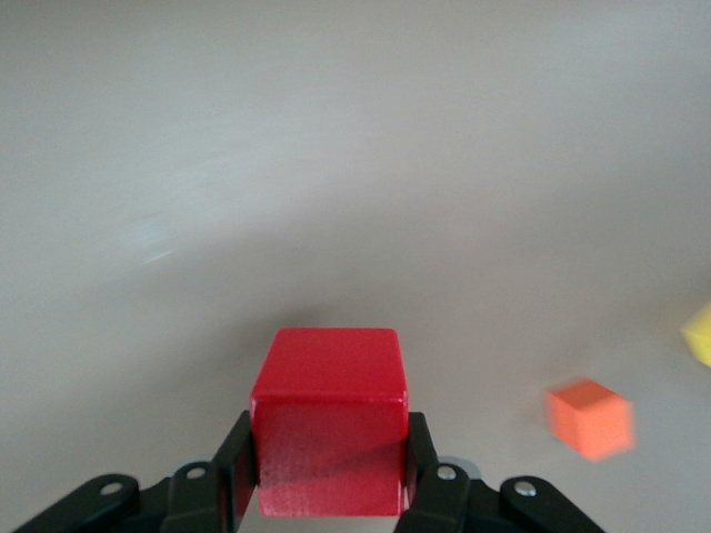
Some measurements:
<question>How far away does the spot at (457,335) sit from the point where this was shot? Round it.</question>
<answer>~40 centimeters</answer>
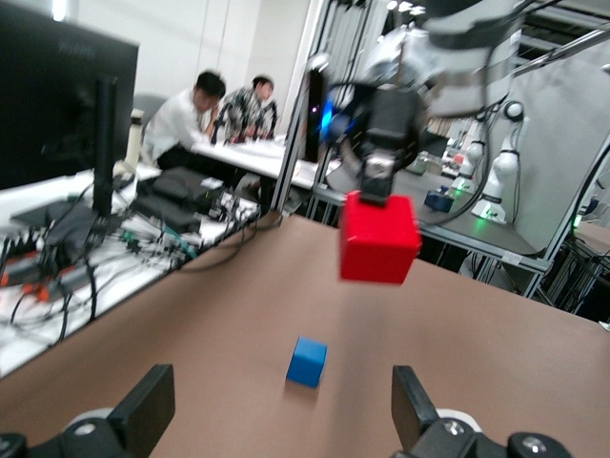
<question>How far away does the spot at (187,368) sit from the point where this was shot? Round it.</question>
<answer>~55 centimeters</answer>
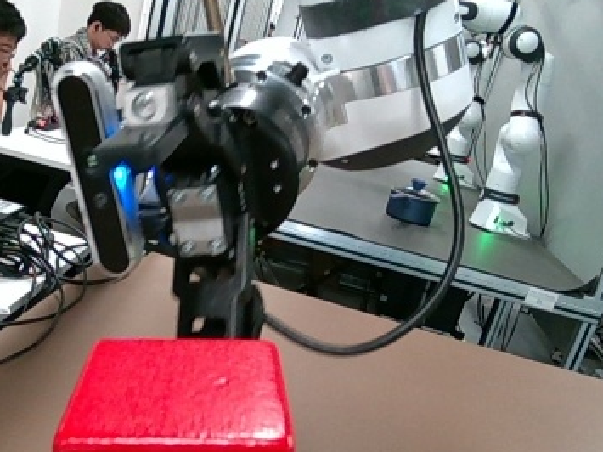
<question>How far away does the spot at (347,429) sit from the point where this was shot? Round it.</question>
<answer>~89 centimeters</answer>
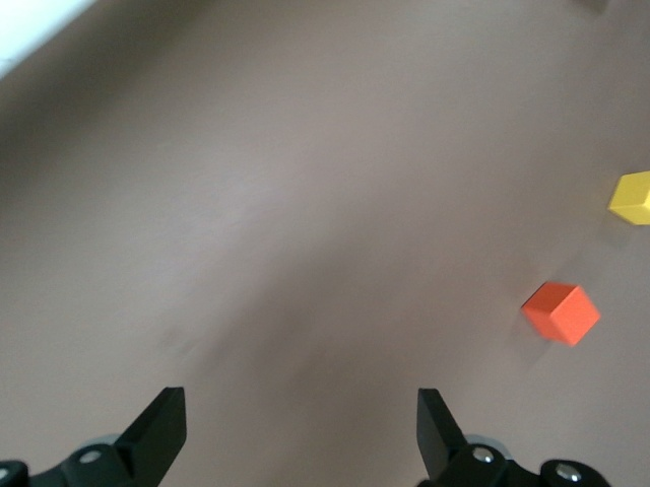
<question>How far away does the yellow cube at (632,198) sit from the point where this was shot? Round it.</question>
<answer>~49 centimeters</answer>
